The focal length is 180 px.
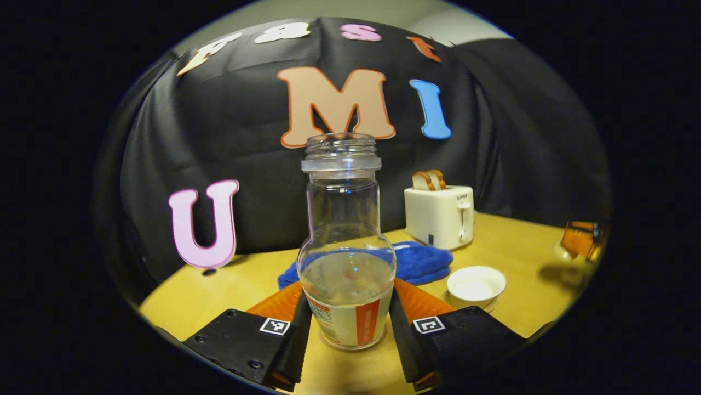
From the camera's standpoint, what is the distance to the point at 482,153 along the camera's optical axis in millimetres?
584

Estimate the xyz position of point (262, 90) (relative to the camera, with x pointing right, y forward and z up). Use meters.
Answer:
(-0.267, 0.380, 0.380)

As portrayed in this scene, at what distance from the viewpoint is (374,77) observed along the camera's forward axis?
453mm

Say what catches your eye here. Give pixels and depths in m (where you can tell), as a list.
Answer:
- water bottle [345,247]
- toaster [440,215]: 0.341 m

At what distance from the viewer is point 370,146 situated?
83mm

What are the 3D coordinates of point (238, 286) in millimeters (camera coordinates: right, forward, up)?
(-250, 291, -216)

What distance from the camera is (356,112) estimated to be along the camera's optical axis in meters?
0.47

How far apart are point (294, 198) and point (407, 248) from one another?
1.098 feet

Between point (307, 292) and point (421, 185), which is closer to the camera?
point (307, 292)

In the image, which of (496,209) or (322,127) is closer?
(322,127)

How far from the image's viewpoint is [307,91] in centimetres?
42.0

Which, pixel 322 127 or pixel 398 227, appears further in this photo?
pixel 398 227

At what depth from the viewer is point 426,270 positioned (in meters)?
0.26

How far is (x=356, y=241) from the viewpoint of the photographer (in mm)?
87

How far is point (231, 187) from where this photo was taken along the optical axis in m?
0.43

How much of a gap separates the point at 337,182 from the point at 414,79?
72.1cm

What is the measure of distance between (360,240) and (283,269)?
0.38 meters

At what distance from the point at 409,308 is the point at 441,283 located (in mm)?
224
